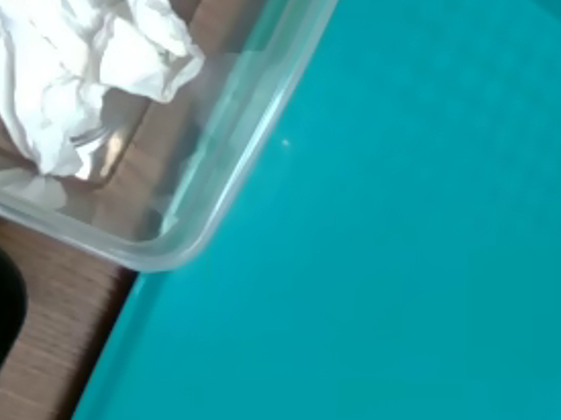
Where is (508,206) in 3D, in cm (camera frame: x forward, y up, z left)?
(37.1, 0.1, -12.2)

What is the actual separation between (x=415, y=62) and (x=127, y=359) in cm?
19.8

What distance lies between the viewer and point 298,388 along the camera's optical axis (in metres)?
0.332

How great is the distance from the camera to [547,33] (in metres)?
0.366

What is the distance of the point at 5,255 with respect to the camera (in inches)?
10.38

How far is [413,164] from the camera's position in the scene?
342 mm

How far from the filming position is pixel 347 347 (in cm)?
34.0

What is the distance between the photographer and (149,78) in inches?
9.57

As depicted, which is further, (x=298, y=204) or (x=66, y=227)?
(x=298, y=204)

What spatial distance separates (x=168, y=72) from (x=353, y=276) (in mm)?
147

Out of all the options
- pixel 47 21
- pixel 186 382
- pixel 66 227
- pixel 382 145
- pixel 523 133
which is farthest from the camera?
pixel 523 133

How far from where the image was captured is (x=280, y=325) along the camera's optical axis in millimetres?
323

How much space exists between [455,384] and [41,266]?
0.232m

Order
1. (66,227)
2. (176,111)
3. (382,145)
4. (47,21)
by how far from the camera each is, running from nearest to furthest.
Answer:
1. (66,227)
2. (47,21)
3. (176,111)
4. (382,145)

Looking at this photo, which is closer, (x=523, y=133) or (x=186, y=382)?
(x=186, y=382)

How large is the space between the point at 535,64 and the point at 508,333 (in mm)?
147

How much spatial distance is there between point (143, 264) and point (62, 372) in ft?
0.403

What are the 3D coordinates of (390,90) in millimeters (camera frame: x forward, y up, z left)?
(331, 58, -52)

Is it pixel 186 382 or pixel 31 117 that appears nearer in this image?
pixel 31 117

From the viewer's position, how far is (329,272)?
1.082 ft

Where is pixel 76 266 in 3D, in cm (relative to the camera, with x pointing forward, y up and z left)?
(27.8, -2.4, 8.8)

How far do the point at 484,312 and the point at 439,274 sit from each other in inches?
1.54

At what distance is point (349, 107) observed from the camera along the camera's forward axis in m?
0.323
